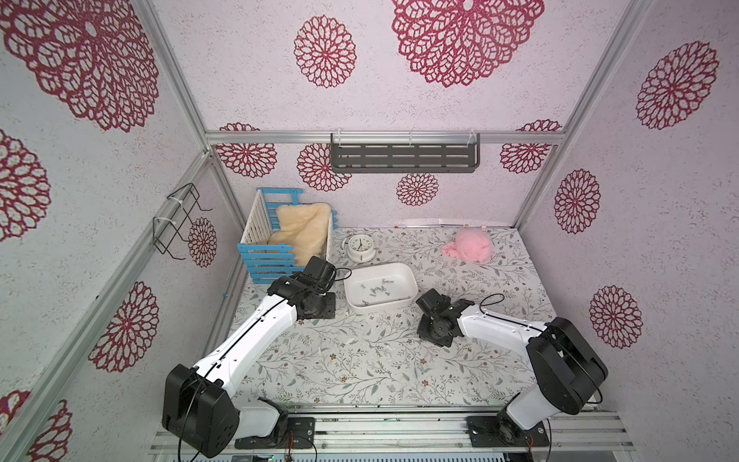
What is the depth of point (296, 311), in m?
0.550
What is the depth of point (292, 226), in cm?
116.4
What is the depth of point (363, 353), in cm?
89.5
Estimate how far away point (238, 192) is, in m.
1.127
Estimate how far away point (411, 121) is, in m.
0.934
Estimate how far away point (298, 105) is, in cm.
89.3
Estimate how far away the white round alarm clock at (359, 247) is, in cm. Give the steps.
True size ≈ 12.4 cm
Opposite edges: (343, 247), (375, 247)
Size in the image = 375 - 343 = 32 px
Focal length ≈ 290 px
Distance = focal length × true size / size in the image = 290 × 12.4 / 32 = 112.4 cm
